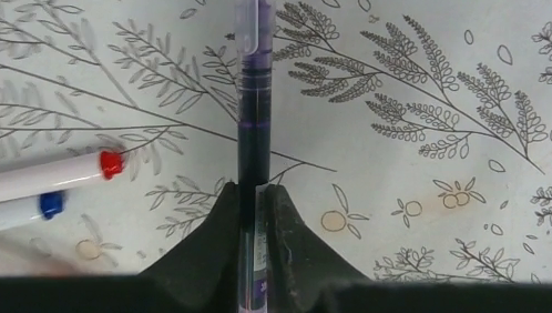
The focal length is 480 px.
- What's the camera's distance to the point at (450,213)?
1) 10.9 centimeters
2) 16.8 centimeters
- 2)
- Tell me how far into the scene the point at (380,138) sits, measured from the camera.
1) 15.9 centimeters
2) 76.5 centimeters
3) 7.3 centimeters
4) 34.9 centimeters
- 1)
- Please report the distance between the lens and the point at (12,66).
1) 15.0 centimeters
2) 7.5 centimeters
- 1)
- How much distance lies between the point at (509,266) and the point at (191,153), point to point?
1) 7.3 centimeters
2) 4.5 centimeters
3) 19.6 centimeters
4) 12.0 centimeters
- 4)
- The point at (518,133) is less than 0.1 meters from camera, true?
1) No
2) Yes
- 1)
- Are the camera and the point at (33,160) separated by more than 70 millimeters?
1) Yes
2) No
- 1)
